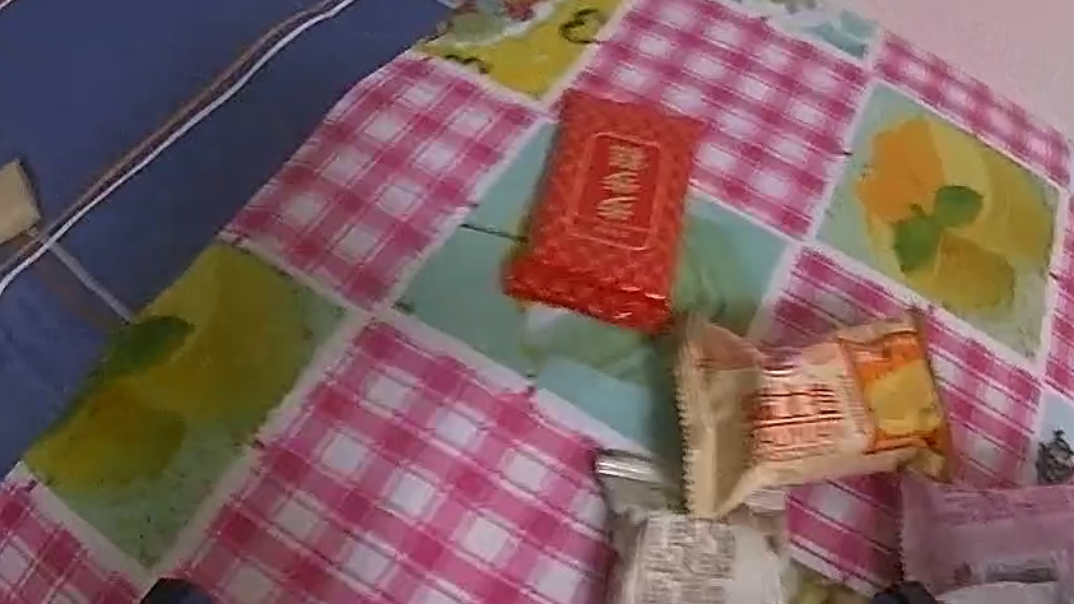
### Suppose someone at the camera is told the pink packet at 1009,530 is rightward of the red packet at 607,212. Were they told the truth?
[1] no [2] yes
[2]

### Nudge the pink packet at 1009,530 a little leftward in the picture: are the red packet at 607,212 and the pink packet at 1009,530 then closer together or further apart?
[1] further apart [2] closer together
[2]

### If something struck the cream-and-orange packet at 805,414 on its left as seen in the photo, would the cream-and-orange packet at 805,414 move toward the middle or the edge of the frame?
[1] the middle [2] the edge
[2]

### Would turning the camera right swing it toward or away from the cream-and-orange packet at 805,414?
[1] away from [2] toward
[2]

